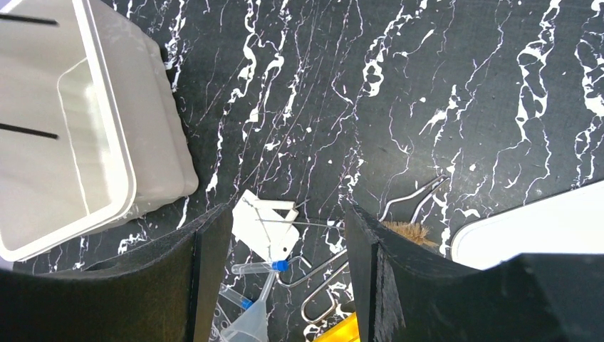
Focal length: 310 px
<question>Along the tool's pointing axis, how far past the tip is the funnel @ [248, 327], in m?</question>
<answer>Still 0.016 meters.</answer>
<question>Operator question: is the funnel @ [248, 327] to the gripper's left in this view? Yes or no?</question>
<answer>yes</answer>
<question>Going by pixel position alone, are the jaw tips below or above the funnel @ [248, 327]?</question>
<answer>The jaw tips appear above the funnel @ [248, 327] in the picture.</answer>
